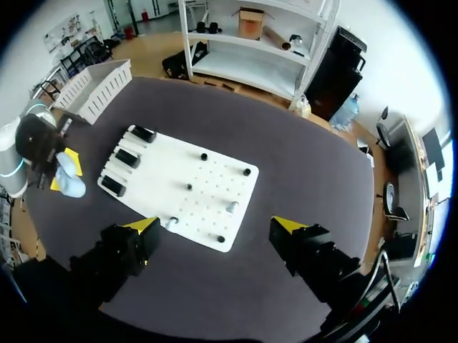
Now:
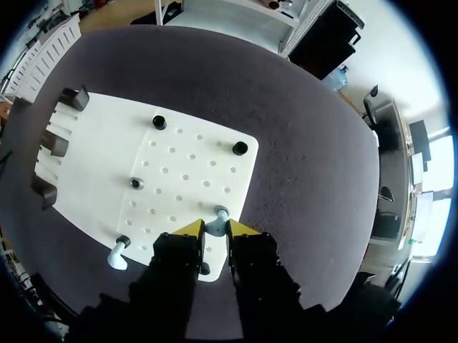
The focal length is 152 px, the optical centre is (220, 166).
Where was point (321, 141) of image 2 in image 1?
[306, 167]
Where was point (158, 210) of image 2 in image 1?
[200, 202]
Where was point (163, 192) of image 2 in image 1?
[204, 193]
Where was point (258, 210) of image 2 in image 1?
[258, 208]
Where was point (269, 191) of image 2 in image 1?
[265, 197]
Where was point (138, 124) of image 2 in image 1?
[191, 156]
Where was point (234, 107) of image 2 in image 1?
[245, 149]
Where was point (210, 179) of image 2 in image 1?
[229, 188]
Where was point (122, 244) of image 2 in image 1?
[174, 221]
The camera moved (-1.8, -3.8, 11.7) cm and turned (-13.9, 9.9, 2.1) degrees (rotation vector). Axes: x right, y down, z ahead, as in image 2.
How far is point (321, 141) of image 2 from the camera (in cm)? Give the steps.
Same point in image 1: (306, 167)
Lens distortion: too large to triangulate
Estimated depth ≈ 18.2 cm
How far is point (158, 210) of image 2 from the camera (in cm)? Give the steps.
Same point in image 1: (200, 202)
Lens distortion: too large to triangulate
Estimated depth ≈ 12.7 cm
